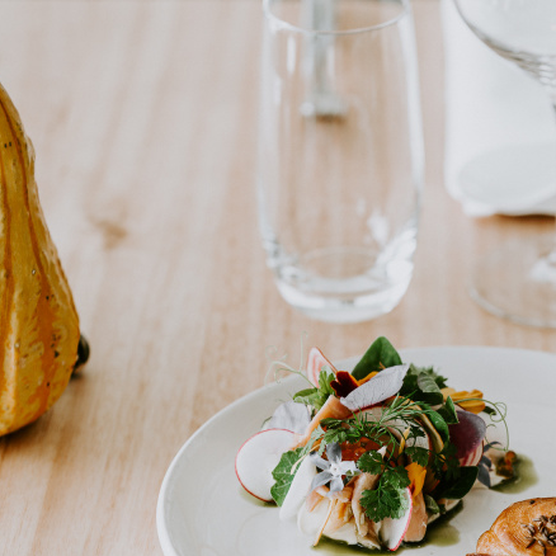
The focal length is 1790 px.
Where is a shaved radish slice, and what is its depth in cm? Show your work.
Position in the image: (262, 460)
Endpoints: (246, 491), (278, 429)
Size in the image = sqrt((278 - 246)**2 + (491 - 429)**2) = 70 px
Actual size ~ 3.0 cm
Depth = focal length * actual size / size in the image = 1790 * 3.0 / 70 = 76.7 cm
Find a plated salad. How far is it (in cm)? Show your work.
Position in the image: (375, 451)
Endpoints: (238, 469), (504, 430)
Size in the image = sqrt((504 - 238)**2 + (469 - 430)**2) = 269 px
Actual size ~ 11.5 cm
Depth = focal length * actual size / size in the image = 1790 * 11.5 / 269 = 76.5 cm
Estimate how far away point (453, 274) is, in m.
1.006
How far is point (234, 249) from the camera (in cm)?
102.6
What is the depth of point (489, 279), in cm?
99.3
